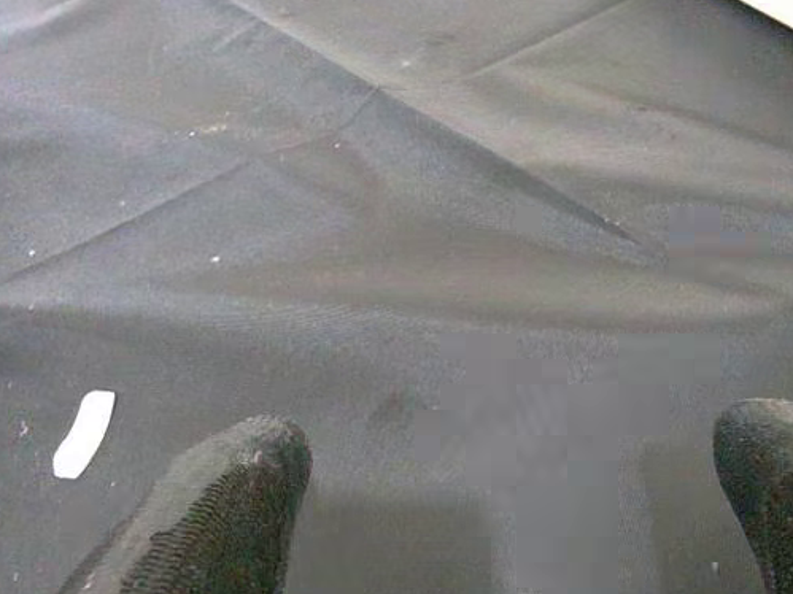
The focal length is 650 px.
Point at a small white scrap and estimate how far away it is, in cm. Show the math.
Pixel: (81, 442)
Edges: (63, 477), (107, 391)
Size in the image = sqrt((107 - 63)^2 + (477 - 391)^2) = 97 px
Physical size: about 2.3 cm
Depth = focal length * physical size / size in the image = 650 * 2.3 / 97 = 15.4 cm
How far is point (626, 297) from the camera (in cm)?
16.2
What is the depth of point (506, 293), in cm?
16.7
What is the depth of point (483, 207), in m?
0.190
